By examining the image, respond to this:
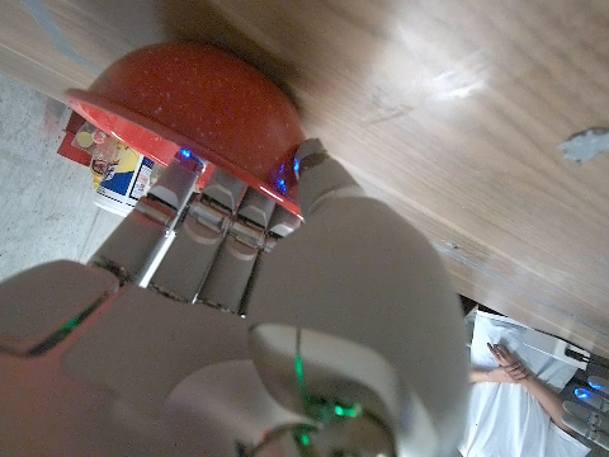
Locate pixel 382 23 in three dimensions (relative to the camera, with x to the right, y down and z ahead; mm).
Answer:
(26, -65, 103)

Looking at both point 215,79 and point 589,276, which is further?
point 589,276

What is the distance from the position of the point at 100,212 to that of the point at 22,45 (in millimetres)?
1291

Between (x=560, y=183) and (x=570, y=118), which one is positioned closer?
(x=570, y=118)

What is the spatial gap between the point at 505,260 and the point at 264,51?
0.313m

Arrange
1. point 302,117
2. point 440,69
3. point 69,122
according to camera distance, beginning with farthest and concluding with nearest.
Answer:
point 69,122 → point 302,117 → point 440,69

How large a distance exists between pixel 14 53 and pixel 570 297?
67.3cm

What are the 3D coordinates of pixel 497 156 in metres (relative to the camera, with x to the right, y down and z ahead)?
(0.093, -0.032, 0.155)

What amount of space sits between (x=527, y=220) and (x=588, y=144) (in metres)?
0.098

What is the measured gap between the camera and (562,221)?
197 mm

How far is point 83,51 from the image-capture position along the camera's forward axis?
0.670 ft

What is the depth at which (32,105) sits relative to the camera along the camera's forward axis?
0.529 meters

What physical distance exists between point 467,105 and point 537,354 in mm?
2094

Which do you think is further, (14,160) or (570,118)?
(14,160)

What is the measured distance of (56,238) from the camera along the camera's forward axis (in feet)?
2.874

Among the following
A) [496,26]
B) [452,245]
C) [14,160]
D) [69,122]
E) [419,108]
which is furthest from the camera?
[69,122]

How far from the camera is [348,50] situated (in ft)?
0.391

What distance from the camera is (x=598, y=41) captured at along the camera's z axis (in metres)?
0.089

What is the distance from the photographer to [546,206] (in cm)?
18.5

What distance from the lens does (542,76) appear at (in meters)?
0.105

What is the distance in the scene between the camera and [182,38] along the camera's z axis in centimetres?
14.6

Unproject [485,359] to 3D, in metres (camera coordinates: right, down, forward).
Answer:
(1.010, 0.696, 1.757)

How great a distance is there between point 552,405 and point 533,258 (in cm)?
189.9
